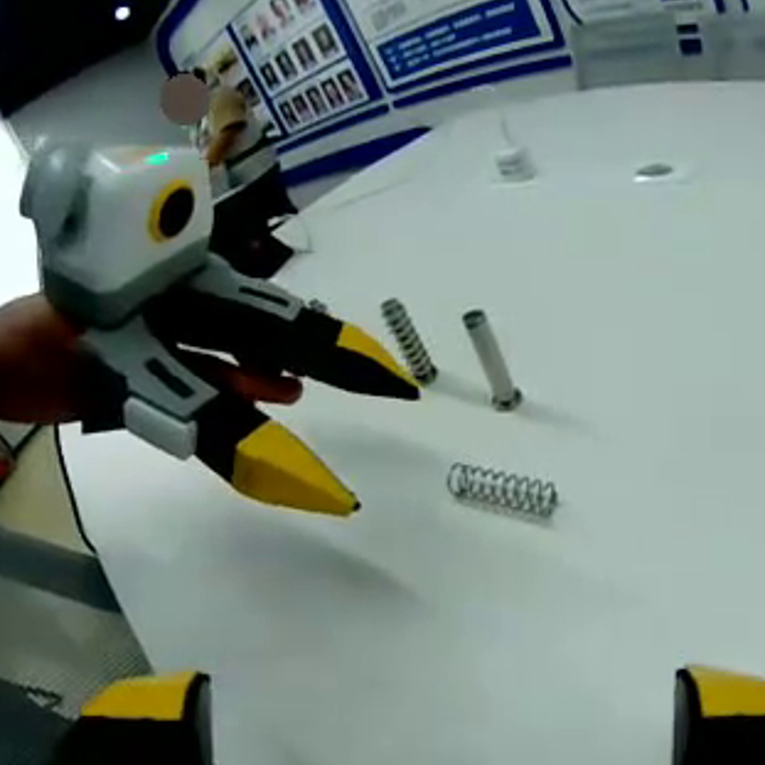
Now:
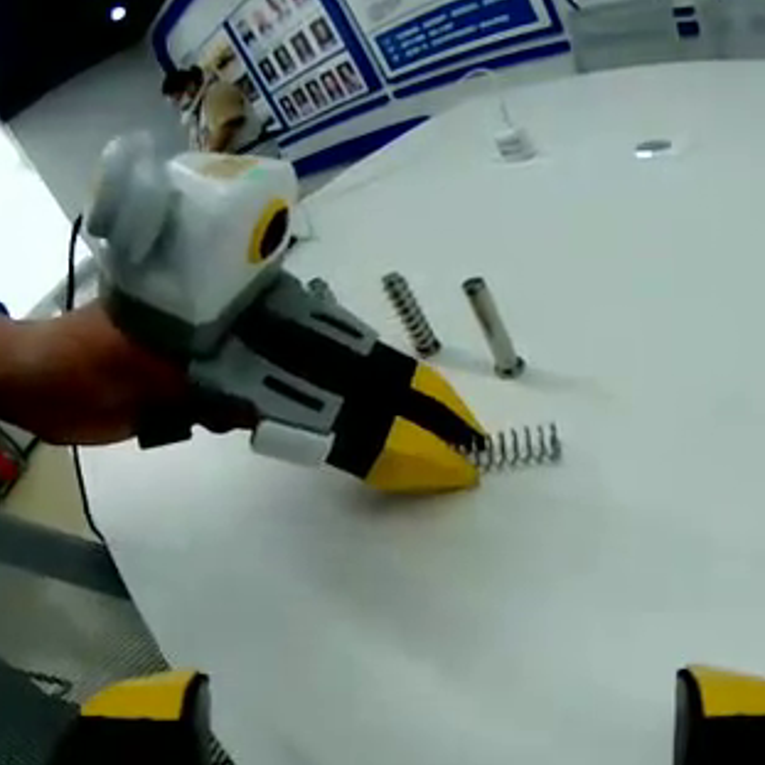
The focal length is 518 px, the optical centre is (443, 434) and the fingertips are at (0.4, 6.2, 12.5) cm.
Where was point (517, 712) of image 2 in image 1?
[510, 725]
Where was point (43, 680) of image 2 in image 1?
[34, 692]
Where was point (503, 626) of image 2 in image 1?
[497, 645]
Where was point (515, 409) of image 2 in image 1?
[512, 438]
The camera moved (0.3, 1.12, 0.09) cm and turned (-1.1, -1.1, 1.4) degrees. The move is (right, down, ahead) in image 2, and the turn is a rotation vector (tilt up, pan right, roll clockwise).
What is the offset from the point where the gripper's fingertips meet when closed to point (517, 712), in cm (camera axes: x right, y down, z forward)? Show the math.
Match in image 1: (510, 725)
Lens distortion: too large to triangulate
Depth by eye ≈ 15.4 cm
Right of the camera ≈ 2.5 cm
Down from the camera ≈ 9.3 cm
Offset = (right, down, depth) − fingertips = (2.5, 9.3, 15.4) − (0.4, 6.2, 12.5) = (2.1, 3.1, 2.9) cm
Between the fingers? no
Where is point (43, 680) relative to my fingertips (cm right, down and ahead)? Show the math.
Match in image 1: (34, 692)
Lens distortion: too large to triangulate
Depth by eye ≈ 20.4 cm
Right of the camera ≈ -22.9 cm
Down from the camera ≈ 14.0 cm
Offset = (right, down, depth) − fingertips = (-22.9, 14.0, 20.4) − (0.4, 6.2, 12.5) = (-23.3, 7.8, 7.9) cm
Between the fingers? no
